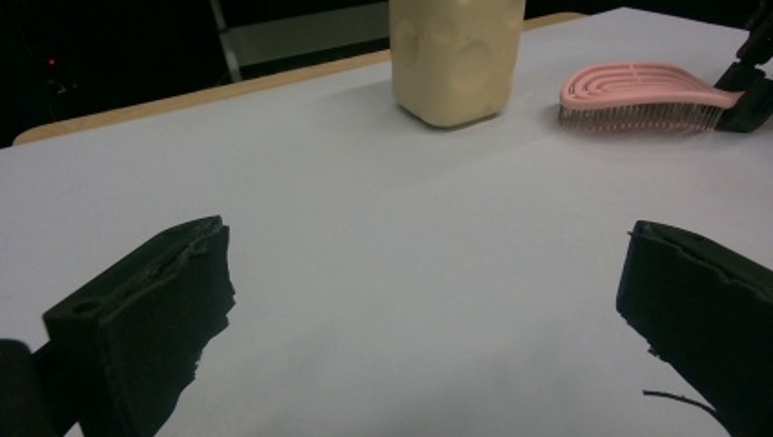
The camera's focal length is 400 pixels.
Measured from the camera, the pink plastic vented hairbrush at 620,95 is 28.7 cm away.
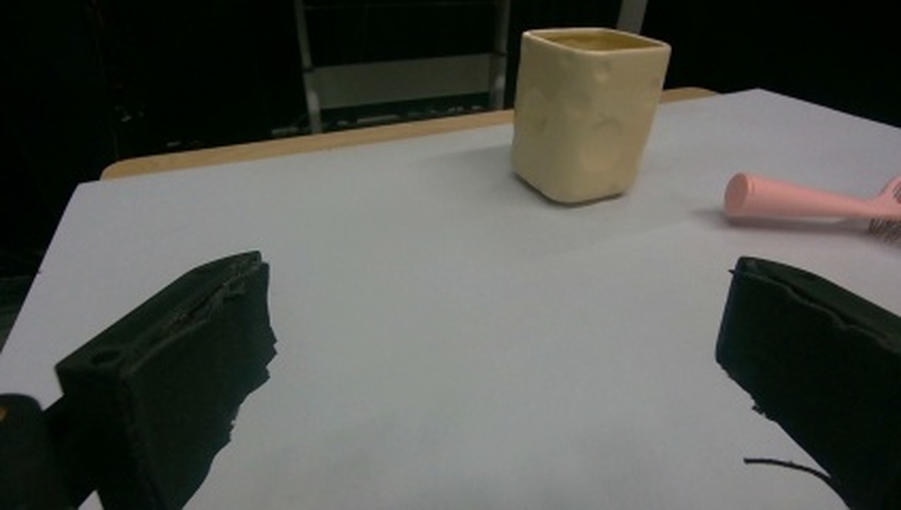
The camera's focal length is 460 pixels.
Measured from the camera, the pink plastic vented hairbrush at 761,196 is 31.1 cm away.
